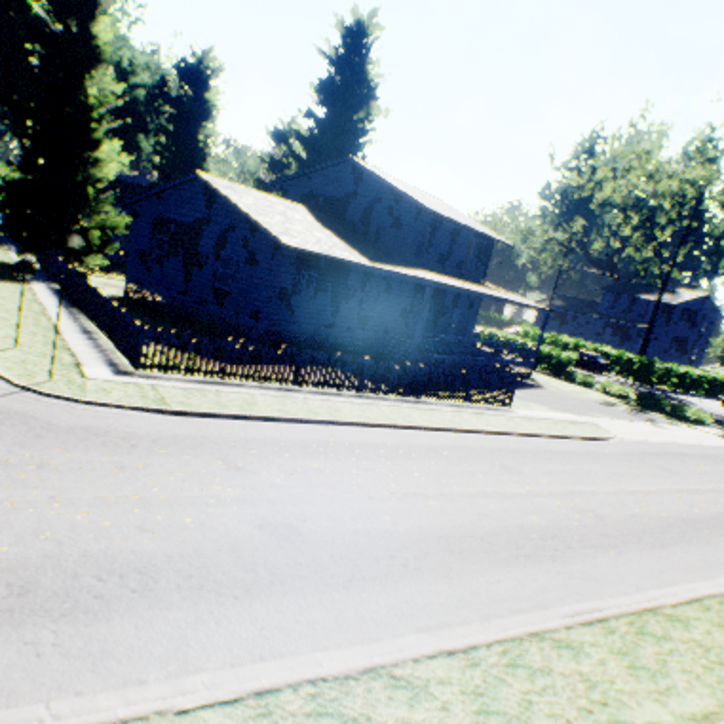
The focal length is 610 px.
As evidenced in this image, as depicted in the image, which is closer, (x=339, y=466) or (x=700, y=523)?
(x=339, y=466)

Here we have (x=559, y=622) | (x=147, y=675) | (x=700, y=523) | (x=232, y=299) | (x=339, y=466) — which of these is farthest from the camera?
(x=232, y=299)

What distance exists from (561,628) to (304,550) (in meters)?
3.71

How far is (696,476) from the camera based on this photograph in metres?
20.7

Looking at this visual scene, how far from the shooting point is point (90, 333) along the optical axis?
20.1m

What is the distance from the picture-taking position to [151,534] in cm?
816

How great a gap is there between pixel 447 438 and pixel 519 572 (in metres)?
8.12

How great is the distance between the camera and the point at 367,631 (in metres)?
7.13

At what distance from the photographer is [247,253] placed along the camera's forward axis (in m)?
26.7

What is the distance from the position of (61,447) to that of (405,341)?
943 inches

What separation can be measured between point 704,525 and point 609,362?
46230 millimetres

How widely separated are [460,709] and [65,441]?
8114 millimetres

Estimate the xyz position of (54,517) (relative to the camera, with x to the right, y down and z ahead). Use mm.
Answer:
(-4141, 2112, 7999)

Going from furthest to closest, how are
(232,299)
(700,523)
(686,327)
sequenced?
(686,327) > (232,299) > (700,523)

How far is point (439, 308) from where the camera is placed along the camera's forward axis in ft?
126

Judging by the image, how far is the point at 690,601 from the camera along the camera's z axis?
392 inches

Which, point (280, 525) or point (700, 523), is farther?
point (700, 523)

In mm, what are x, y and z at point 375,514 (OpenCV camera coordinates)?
(233, 2753, 10764)

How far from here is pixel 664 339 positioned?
7446 centimetres

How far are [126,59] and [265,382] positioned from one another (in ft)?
159

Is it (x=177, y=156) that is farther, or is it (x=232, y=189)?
(x=177, y=156)

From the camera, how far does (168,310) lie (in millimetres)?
30066

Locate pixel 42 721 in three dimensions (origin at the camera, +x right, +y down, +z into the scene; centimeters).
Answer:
(-263, 297, 480)
